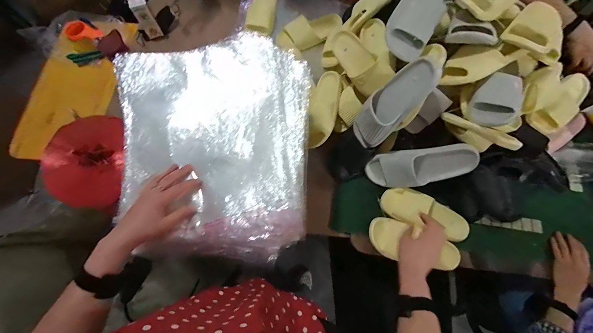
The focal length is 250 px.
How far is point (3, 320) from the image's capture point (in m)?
0.81

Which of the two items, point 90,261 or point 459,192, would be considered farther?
point 459,192

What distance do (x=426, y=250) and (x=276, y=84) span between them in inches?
18.39

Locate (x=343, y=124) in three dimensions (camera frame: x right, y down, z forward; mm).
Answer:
(159, -142, 855)

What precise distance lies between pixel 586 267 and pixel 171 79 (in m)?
1.22

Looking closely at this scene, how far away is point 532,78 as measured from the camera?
0.74 m

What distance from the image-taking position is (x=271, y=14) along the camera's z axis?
3.265 feet

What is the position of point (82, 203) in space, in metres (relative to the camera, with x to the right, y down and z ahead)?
(-0.707, 0.123, 0.840)

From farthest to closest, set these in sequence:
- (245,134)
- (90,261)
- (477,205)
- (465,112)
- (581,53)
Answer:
(581,53)
(477,205)
(465,112)
(245,134)
(90,261)

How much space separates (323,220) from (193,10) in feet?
3.24

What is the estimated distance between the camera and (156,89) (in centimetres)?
53.9

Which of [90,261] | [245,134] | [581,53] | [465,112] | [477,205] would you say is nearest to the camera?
[90,261]

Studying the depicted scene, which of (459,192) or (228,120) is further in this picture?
(459,192)

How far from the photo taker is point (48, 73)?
90.9cm

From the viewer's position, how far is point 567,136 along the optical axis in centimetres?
86.3

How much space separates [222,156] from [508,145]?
779 mm

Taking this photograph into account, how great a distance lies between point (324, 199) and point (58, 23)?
4.123 ft

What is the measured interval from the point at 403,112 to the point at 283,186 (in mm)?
404

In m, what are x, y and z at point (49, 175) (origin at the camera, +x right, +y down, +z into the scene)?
(-0.705, 0.027, 0.727)

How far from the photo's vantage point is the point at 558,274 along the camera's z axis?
2.485 ft

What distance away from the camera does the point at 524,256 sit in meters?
0.82

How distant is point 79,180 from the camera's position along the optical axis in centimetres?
76.6

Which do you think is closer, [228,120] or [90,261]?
[90,261]
